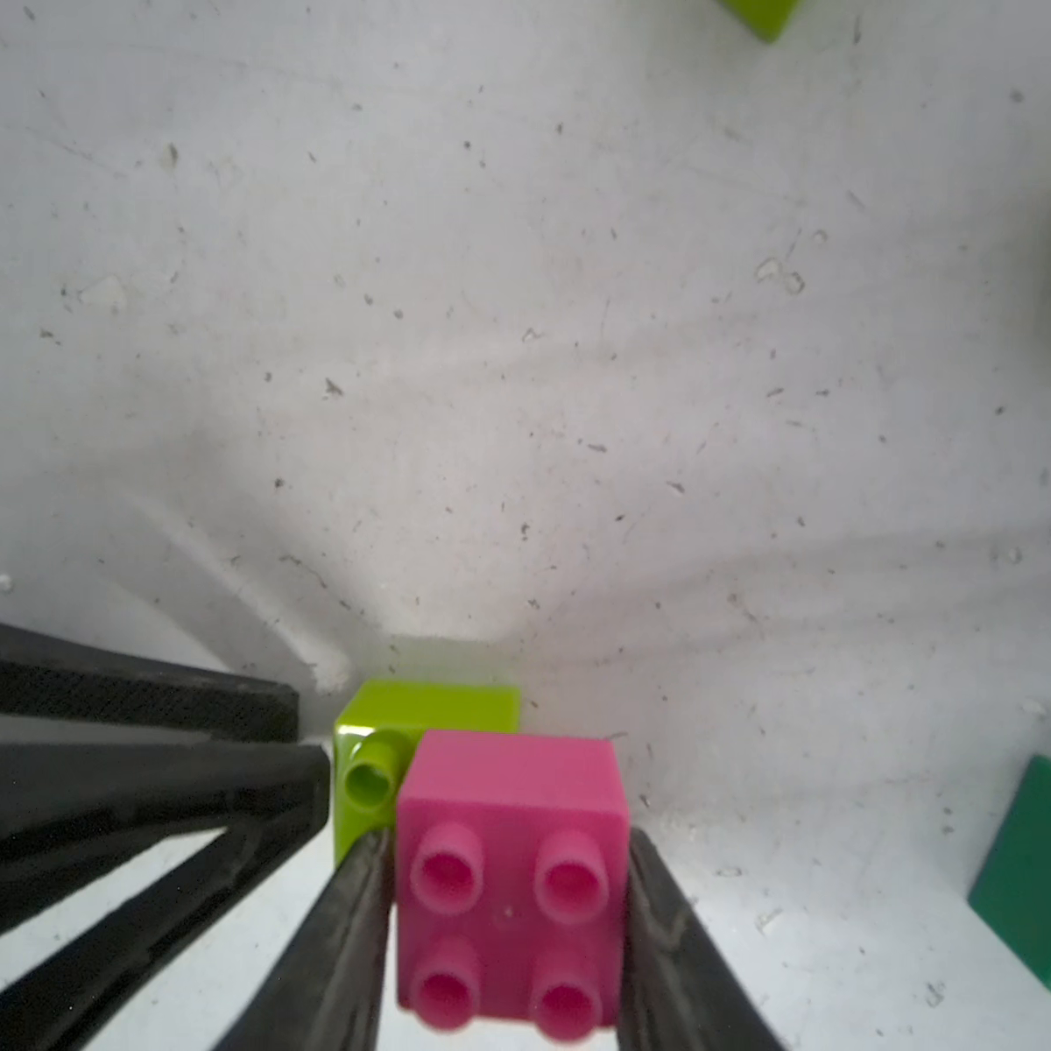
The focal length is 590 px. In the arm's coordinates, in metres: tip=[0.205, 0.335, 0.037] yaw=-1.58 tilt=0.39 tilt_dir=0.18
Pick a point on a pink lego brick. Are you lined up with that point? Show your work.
Pink lego brick: pixel (512, 807)
Going straight down, the gripper lands at: (512, 860)
Offset right in the picture ~ 0.001 m
Offset up in the picture ~ 0.017 m
Picture right, in the arm's axes = (cos(yaw), sin(yaw)) = (cos(-1.58), sin(-1.58)) = (-0.009, -1.000)
Picture up, in the arm's axes = (-sin(yaw), cos(yaw)) = (1.000, -0.009)
Move = offset right * picture right + offset up * picture up = 0.001 * (-0.009, -1.000) + 0.017 * (1.000, -0.009) = (0.017, -0.001) m
New position = tip + move = (0.205, 0.335) + (0.017, -0.001) = (0.222, 0.334) m
Length of the move = sqrt(0.017**2 + (-0.001)**2) = 0.017 m
Lined up (within 0.02 m)? 0.017 < 0.02, so yes
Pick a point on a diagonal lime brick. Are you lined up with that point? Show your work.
Diagonal lime brick: pixel (390, 713)
Going straight down, the gripper lands at: (512, 860)
Offset right in the picture ~ -0.021 m
Offset up in the picture ~ 0.020 m
Picture right, in the arm's axes = (cos(yaw), sin(yaw)) = (cos(-1.58), sin(-1.58)) = (-0.009, -1.000)
Picture up, in the arm's axes = (-sin(yaw), cos(yaw)) = (1.000, -0.009)
Move = offset right * picture right + offset up * picture up = -0.021 * (-0.009, -1.000) + 0.020 * (1.000, -0.009) = (0.020, 0.021) m
New position = tip + move = (0.205, 0.335) + (0.020, 0.021) = (0.225, 0.356) m
Length of the move = sqrt(0.020**2 + 0.021**2) = 0.029 m
Lined up (within 0.02 m)? 0.029 >= 0.02, so no
